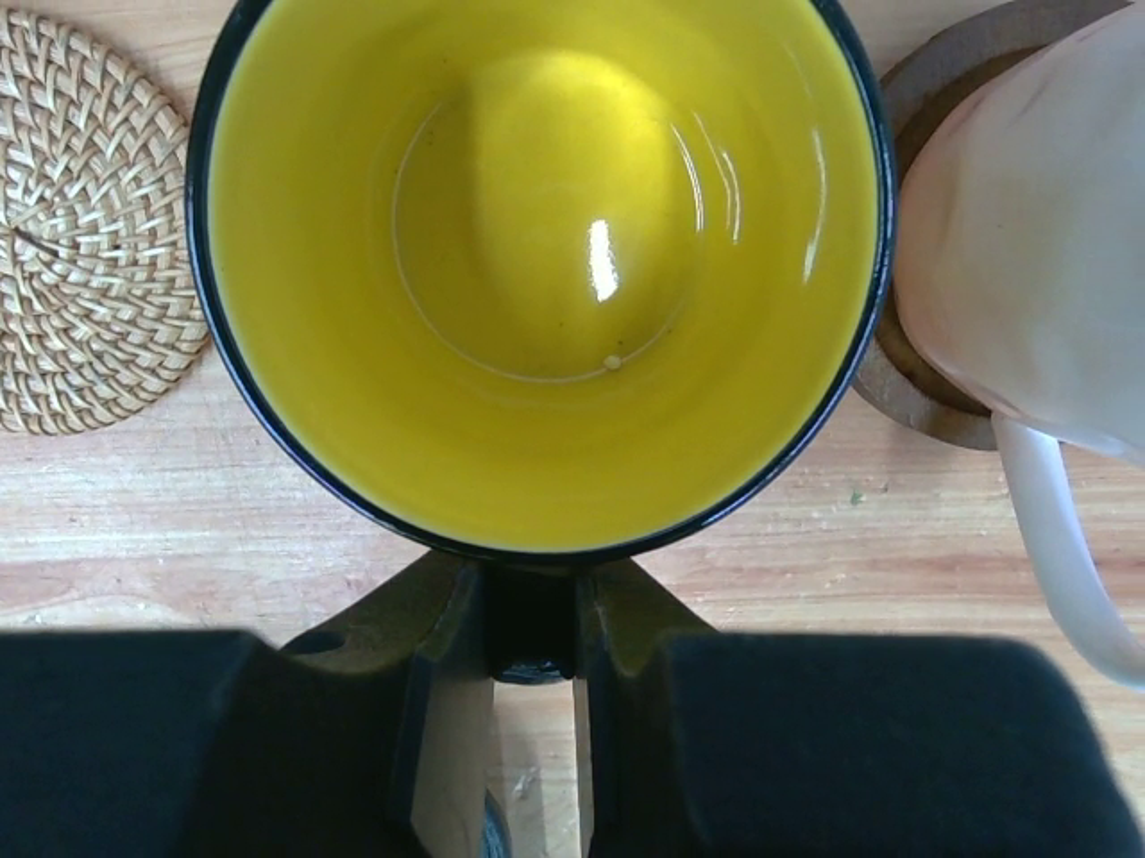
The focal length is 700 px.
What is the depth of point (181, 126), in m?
0.162
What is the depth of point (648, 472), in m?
0.103
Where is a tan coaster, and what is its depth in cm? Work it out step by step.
Location: (101, 317)
Edges: (103, 47), (103, 426)
Span in the image = 426 - 47 = 379 px
Actual span: about 9.0 cm
Depth = focal length * actual span / span in the image = 700 * 9.0 / 379 = 16.6 cm
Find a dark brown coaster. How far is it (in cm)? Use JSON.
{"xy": [968, 54], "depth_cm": 16.3}
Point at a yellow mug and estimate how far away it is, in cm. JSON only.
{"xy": [542, 263], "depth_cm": 13.8}
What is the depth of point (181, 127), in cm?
16.2
